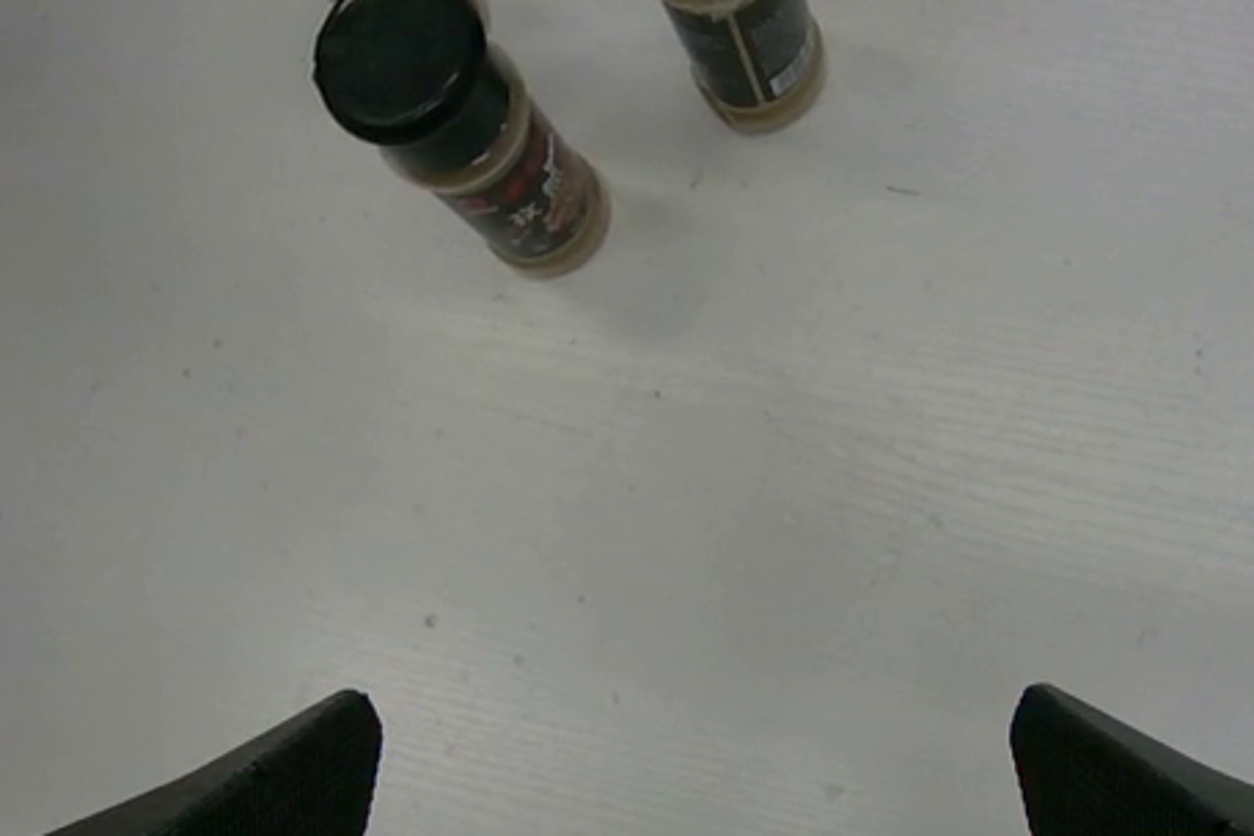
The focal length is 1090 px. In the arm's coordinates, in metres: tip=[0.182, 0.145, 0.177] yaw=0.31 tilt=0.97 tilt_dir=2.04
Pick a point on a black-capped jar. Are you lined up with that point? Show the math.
Black-capped jar: at (413, 75)
Where the gripper would land if it went straight down: (835, 663)
Gap right in the picture: about -0.078 m
Gap up in the picture: about 0.131 m
Picture right, in the arm's axes = (cos(yaw), sin(yaw)) = (cos(0.31), sin(0.31)) = (0.952, 0.305)
Picture up, in the arm's axes = (-sin(yaw), cos(yaw)) = (-0.305, 0.952)
Move = gap right * picture right + gap up * picture up = -0.078 * (0.952, 0.305) + 0.131 * (-0.305, 0.952) = (-0.114, 0.101) m
Goal = tip + move = (0.182, 0.145) + (-0.114, 0.101) = (0.068, 0.246) m
Distance to move = sqrt((-0.114)^2 + 0.101^2) = 0.152 m
Lined up (within 0.02 m)? 0.152 >= 0.02, so no
